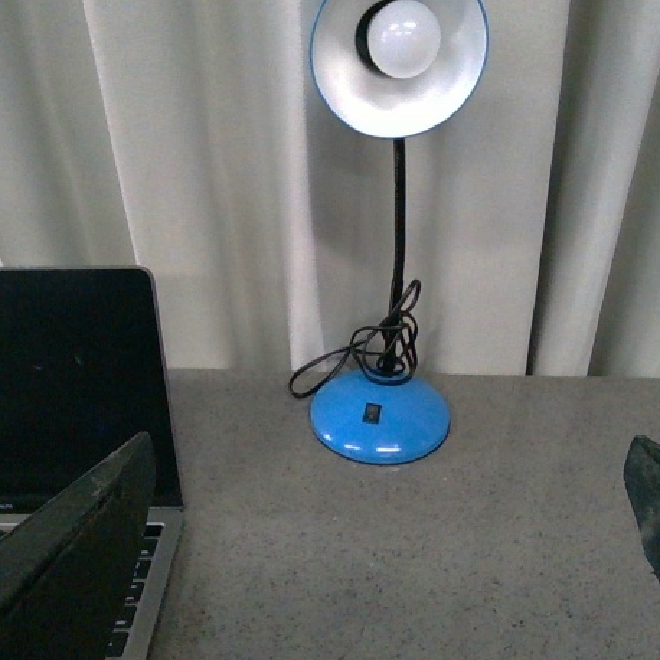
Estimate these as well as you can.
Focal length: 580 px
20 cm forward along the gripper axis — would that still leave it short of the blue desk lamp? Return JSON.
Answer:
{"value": true}
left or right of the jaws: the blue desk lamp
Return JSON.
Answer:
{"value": "right"}
